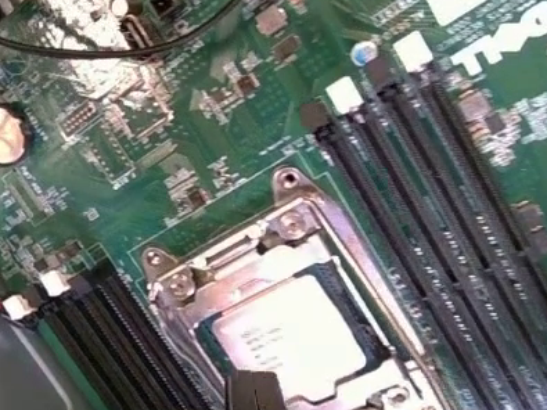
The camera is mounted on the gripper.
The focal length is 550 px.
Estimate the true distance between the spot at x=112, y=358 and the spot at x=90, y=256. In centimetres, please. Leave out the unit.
4.1
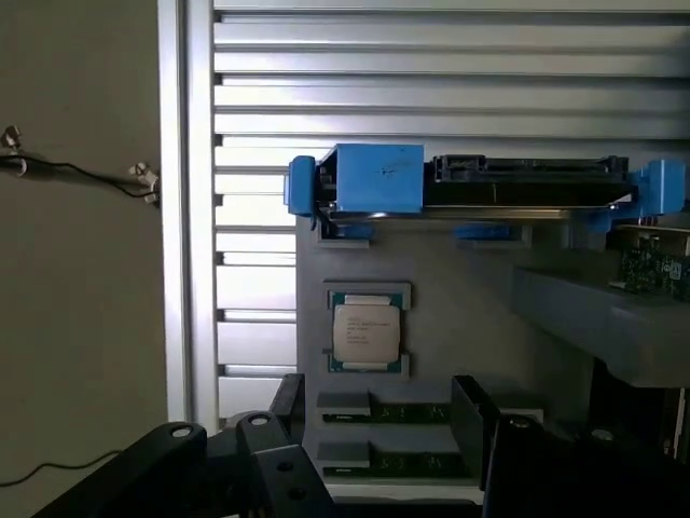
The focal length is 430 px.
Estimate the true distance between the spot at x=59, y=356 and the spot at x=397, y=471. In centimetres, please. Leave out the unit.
117.4
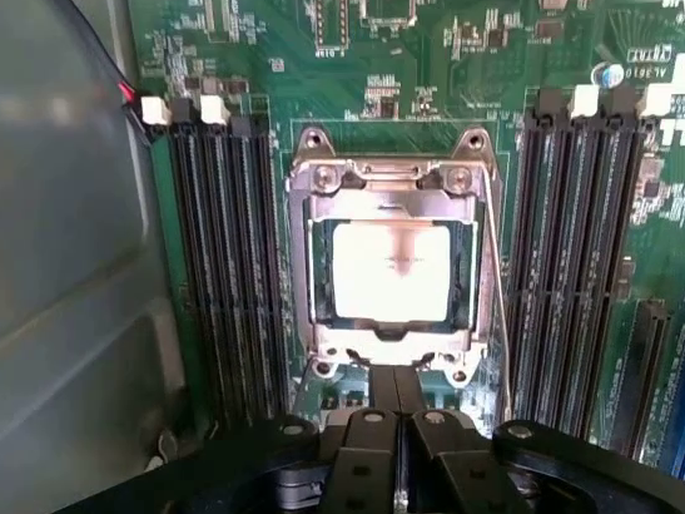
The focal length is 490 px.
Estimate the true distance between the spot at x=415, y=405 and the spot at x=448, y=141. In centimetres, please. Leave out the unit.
9.1
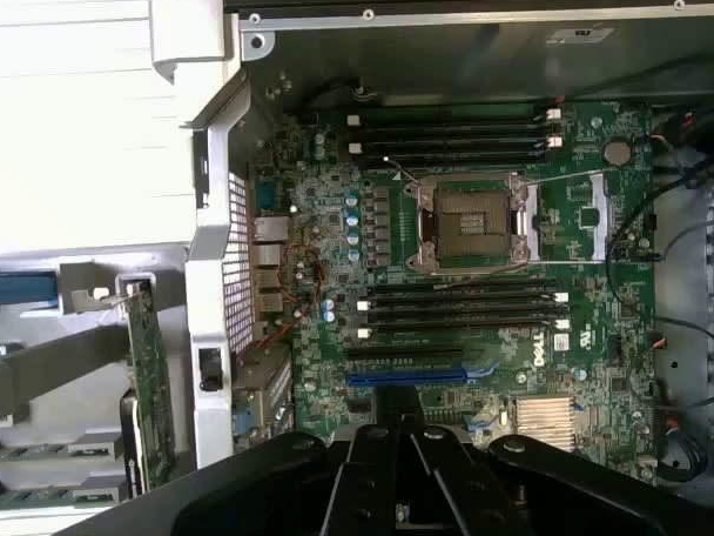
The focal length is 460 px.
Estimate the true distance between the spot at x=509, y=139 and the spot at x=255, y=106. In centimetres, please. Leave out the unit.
20.4
